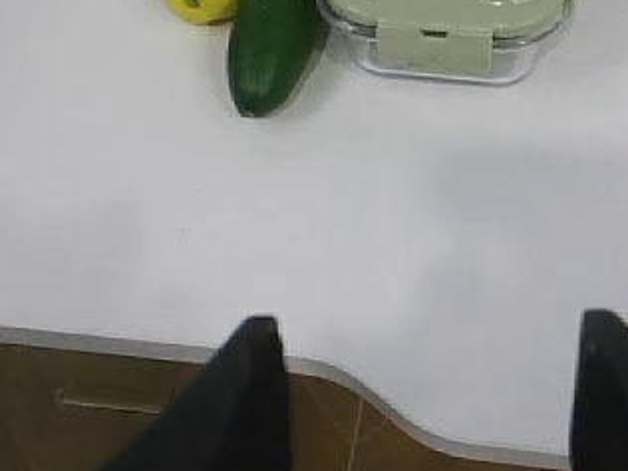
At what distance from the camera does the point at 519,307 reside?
0.367 m

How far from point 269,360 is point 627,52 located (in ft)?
1.179

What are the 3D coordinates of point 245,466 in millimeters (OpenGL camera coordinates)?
(-6, -22, -97)

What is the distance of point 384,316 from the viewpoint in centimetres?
37.2

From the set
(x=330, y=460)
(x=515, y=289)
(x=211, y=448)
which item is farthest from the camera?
(x=330, y=460)

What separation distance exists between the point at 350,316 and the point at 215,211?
74 millimetres

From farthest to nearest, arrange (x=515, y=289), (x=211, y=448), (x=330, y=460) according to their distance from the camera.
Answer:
(x=330, y=460)
(x=515, y=289)
(x=211, y=448)

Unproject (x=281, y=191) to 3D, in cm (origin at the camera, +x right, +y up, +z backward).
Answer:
(-1.3, 1.8, -40.6)

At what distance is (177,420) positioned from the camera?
94 millimetres

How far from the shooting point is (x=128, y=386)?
116.5 centimetres

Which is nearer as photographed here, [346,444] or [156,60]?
[156,60]

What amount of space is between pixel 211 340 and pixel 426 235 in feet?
0.301

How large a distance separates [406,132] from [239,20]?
0.087m

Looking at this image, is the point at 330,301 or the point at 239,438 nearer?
the point at 239,438

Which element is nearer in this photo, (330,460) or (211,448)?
(211,448)

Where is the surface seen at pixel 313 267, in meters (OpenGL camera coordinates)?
(0.000, -0.012, -0.387)

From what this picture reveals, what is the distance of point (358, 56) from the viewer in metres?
0.413

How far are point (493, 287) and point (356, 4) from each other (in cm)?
12.3

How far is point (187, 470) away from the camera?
86 millimetres

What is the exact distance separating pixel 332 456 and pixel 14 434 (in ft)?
1.160

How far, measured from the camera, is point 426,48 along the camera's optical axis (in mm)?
387

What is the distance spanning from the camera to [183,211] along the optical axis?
407 millimetres

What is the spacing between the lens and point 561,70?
16.54 inches
